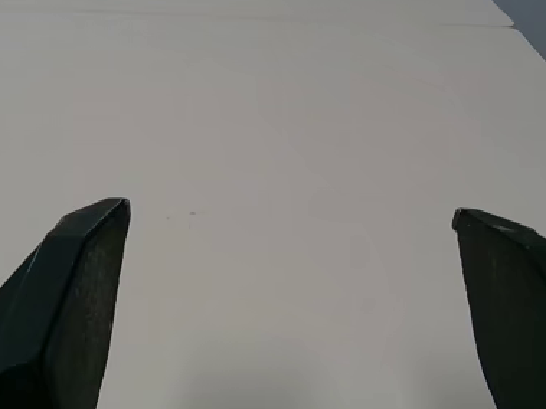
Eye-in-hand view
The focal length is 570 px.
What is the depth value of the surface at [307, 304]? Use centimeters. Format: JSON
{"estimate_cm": 22.1}
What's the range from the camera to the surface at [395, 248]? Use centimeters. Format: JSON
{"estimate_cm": 24.7}
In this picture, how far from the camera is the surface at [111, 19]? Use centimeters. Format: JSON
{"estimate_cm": 40.9}
